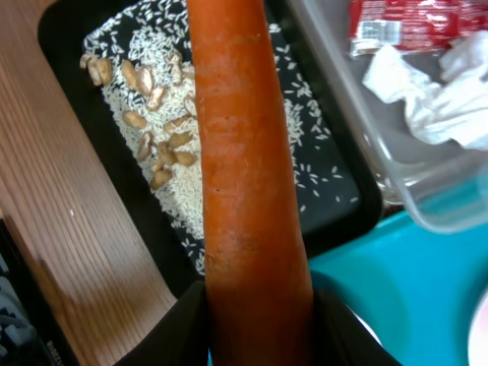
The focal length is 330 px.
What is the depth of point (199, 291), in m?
0.086
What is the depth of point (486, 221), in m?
0.180
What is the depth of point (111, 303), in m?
0.329
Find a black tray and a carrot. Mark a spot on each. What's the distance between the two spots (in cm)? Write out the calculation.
Black tray: pixel (74, 16), depth ≈ 28.9 cm
Carrot: pixel (259, 293), depth ≈ 7.9 cm
Gap across the image ≈ 24.1 cm
Depth gap = 28.9 - 7.9 = 21.0 cm
Total distance = √(gap across the image² + depth gap²) = √(24.1² + 21.0²) = 32.0 cm
